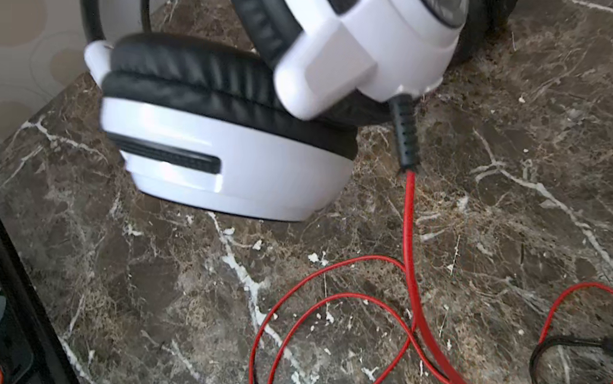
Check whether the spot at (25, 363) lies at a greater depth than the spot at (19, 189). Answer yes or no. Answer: no
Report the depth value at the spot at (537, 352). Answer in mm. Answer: 265 mm
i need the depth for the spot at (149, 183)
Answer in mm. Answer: 163 mm
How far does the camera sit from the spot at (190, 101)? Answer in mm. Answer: 144 mm
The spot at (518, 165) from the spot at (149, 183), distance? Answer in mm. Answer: 303 mm
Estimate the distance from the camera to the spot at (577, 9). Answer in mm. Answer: 378 mm
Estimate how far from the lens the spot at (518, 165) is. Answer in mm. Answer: 335 mm
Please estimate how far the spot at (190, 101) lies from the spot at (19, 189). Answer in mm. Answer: 567 mm
